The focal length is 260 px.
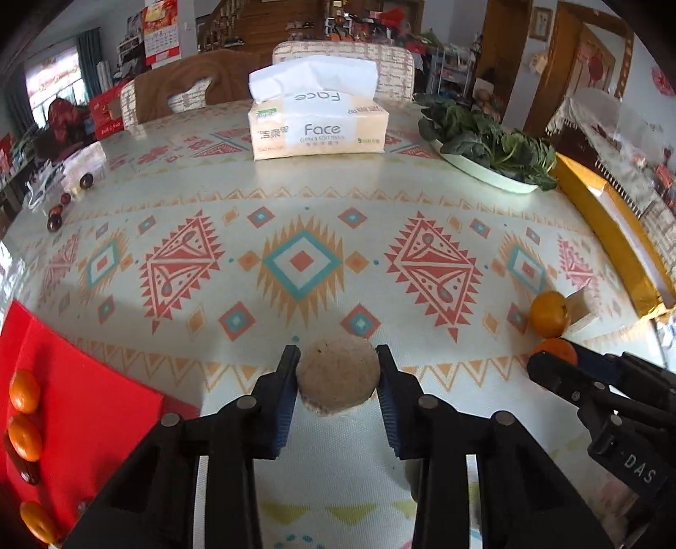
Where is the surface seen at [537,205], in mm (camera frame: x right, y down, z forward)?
(254, -100, 245)

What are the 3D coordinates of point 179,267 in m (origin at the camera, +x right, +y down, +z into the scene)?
(-0.113, -0.013, 0.162)

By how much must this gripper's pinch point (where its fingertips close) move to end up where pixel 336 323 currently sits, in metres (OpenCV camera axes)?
(0.000, -0.013, 0.015)

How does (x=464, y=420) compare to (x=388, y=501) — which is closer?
(x=464, y=420)

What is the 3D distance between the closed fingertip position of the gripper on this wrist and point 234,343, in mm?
57

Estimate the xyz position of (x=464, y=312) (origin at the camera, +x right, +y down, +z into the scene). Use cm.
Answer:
(8.2, 1.8, 15.3)

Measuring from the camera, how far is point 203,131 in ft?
1.01

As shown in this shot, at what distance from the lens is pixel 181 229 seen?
18.4 cm

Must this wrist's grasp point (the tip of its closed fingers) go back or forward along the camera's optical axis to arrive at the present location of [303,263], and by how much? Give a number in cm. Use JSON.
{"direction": "forward", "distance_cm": 3.8}

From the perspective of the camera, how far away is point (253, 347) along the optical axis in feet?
0.44

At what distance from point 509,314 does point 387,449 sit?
12.3 centimetres

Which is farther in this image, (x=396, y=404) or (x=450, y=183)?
(x=450, y=183)

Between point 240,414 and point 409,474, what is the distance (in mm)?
88

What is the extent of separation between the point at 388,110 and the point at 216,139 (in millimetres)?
293

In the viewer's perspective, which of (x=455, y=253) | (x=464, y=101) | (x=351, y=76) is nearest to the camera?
(x=455, y=253)

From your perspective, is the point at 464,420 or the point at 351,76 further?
the point at 351,76

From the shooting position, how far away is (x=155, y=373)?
0.12 m

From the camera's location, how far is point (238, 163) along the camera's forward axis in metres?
0.24

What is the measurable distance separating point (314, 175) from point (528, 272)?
214mm

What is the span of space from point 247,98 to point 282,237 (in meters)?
0.66

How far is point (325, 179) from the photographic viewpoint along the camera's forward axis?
0.744 feet

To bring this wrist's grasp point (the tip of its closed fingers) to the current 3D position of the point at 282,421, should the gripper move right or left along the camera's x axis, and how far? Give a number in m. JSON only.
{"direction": "left", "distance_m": 0.018}

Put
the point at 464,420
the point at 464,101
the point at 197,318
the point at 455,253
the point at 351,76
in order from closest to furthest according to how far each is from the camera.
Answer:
the point at 464,420 < the point at 197,318 < the point at 455,253 < the point at 351,76 < the point at 464,101

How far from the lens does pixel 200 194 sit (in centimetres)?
21.2

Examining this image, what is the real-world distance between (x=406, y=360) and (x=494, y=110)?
352.8cm

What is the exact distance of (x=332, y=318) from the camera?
147mm

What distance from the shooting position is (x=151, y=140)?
31.5cm
